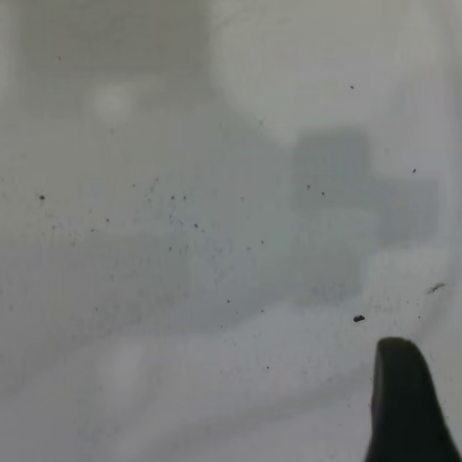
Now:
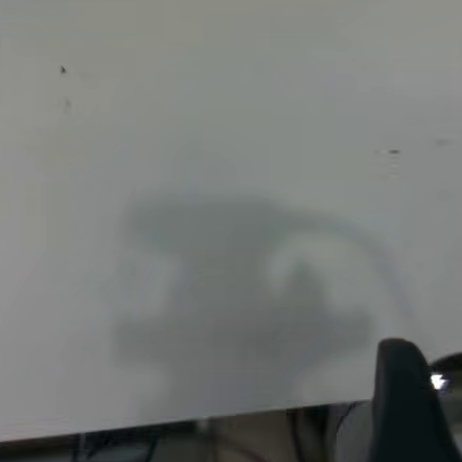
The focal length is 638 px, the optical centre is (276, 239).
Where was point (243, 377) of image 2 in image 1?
out of view
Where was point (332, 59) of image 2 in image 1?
[221, 152]
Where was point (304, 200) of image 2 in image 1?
[191, 413]
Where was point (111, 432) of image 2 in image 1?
out of view
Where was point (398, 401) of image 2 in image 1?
on the gripper
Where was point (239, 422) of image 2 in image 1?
out of view
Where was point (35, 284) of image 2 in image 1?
out of view
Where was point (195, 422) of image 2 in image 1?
out of view
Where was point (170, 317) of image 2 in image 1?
out of view
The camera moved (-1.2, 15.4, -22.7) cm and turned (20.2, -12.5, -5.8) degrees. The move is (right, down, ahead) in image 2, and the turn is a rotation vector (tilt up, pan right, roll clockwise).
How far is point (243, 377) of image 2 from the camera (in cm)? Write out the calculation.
In image 1: out of view, so can't triangulate
Depth by eye ≈ 41.6 cm
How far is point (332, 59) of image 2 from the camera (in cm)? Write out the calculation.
In image 1: (221, 152)
Lens distortion: small
With the camera's turn undone = (221, 152) rotated by (-20.2, 12.5, 5.8) degrees = (360, 382)
Shift in y = 382 − 59 = 323 px
Pixels from centre = 382 − 239 = 143 px
Depth = (focal length × move down − pixels from centre × move ahead) / shift = (638 × 15.4 − 143 × (-22.7)) / 323 = (9825.2 − (-3246.1)) / 323 = 13071.3 / 323 = 40.5 cm
